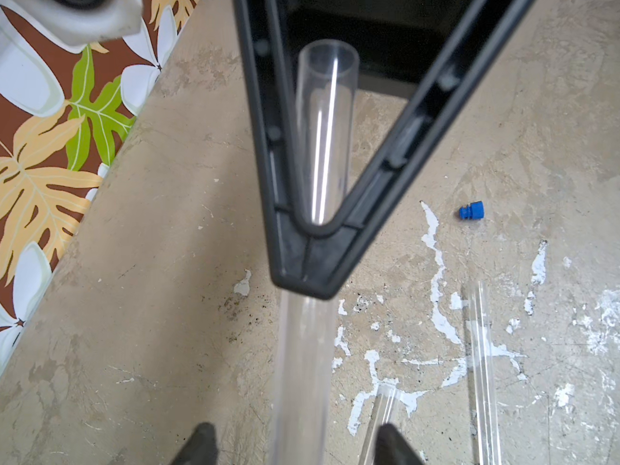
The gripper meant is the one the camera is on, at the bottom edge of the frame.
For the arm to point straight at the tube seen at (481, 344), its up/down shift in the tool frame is 9.6 cm down.
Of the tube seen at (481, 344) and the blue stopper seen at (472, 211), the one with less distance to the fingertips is the tube.
